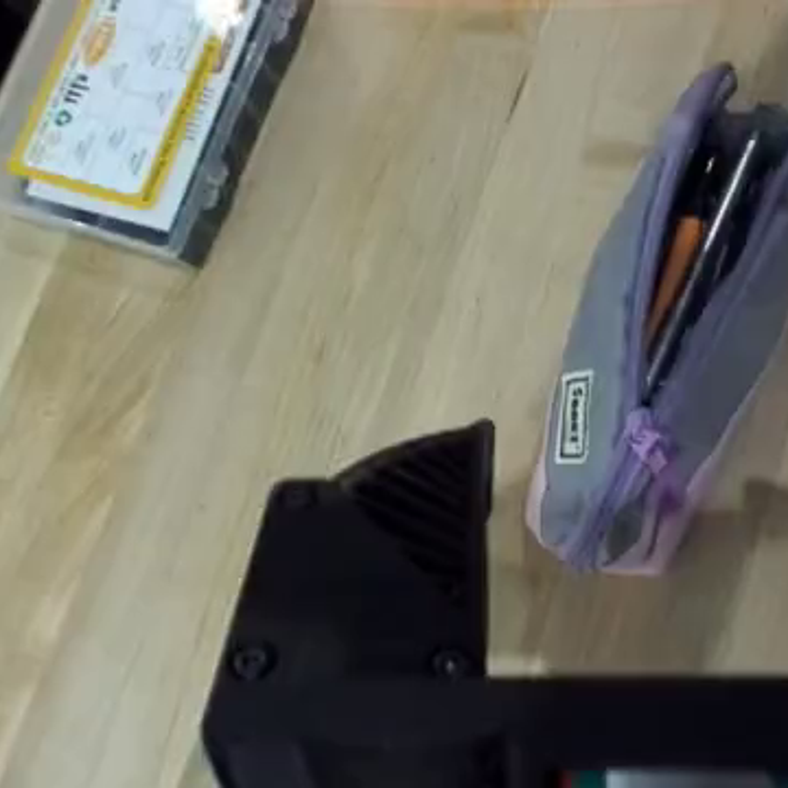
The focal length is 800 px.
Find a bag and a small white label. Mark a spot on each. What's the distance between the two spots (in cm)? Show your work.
Bag: pixel (668, 349), depth ≈ 31.5 cm
Small white label: pixel (572, 425), depth ≈ 34.0 cm
Gap across the image ≈ 4.7 cm
Depth gap = 34.0 - 31.5 = 2.5 cm
Straight-line distance = sqrt(gap across the image^2 + depth gap^2) = sqrt(4.7^2 + 2.5^2) = 5.3 cm
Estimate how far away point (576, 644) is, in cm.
37.3
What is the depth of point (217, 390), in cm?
42.9
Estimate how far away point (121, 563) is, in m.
0.417
